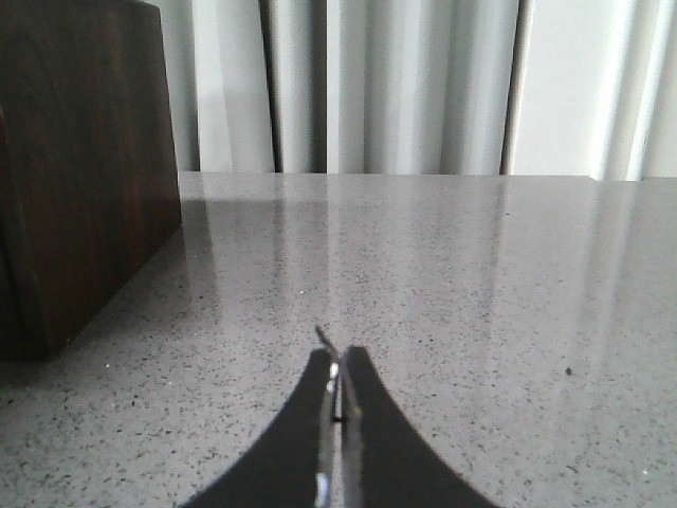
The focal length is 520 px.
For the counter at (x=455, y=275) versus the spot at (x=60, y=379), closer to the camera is the spot at (x=60, y=379).
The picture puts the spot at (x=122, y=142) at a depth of 38.2cm.
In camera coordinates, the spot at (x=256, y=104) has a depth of 71.9cm.
